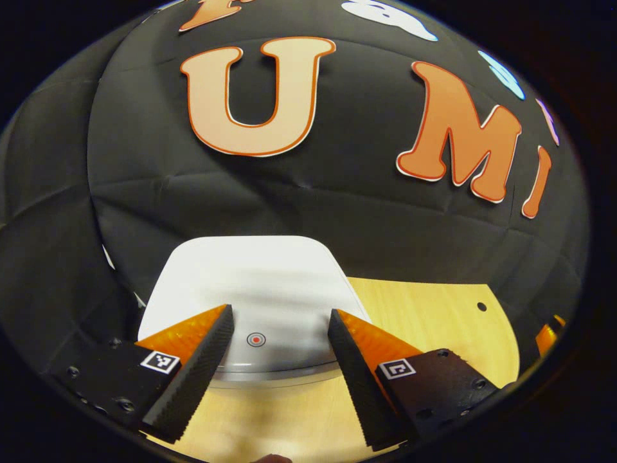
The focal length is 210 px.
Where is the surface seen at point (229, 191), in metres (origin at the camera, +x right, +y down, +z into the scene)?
(-0.195, -0.116, 0.480)

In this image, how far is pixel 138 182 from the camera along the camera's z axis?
0.41 m

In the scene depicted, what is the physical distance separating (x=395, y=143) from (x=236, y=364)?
468mm

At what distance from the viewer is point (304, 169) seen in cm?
42.8

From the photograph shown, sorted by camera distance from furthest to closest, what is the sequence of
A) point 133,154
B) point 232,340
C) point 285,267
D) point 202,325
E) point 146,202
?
point 146,202 > point 133,154 > point 285,267 > point 232,340 > point 202,325

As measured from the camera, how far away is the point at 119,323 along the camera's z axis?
41.3 cm

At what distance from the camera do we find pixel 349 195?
454 mm

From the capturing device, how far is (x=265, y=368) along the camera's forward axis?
118 mm

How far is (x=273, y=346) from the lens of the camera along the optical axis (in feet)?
0.44

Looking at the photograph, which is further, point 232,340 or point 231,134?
point 231,134

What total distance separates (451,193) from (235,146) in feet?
1.74

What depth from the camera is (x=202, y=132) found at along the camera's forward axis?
38.9 centimetres

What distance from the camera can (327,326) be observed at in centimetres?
15.9

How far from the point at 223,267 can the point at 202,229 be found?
15.71 inches

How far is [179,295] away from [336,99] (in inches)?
17.40

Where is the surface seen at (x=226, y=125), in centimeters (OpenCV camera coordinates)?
(-17.5, -27.2, 37.8)

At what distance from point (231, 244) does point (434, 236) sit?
1.706ft

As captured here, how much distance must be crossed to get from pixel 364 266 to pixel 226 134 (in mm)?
552

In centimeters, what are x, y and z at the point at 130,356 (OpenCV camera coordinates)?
(-7.7, 6.5, 4.8)

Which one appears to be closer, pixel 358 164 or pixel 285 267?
pixel 285 267

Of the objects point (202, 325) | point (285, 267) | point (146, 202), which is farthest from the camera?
point (146, 202)

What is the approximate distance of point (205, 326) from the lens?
0.11 m

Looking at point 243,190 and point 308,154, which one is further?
point 243,190
